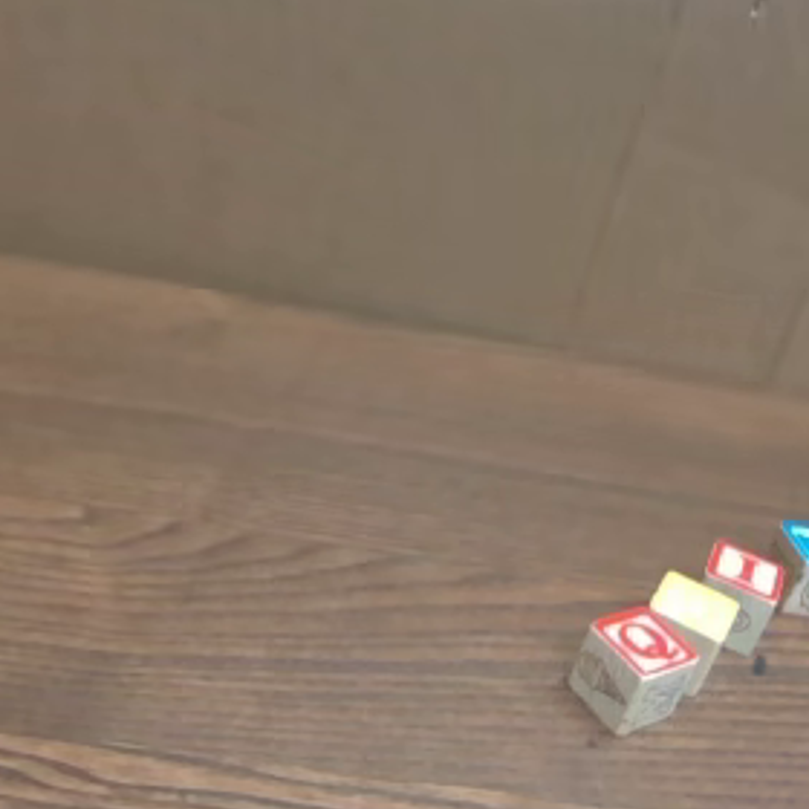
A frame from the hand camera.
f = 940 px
Prompt: How wide is the red-faced cube at column 634, row 665, so I know how far to open the claw?
[A] 88 millimetres
[B] 40 millimetres
[C] 59 millimetres
Response: B

Prompt: I want to know how far the red-faced cube at column 634, row 665 is from the camera.
[A] 151 millimetres
[B] 323 millimetres
[C] 689 millimetres
Response: B

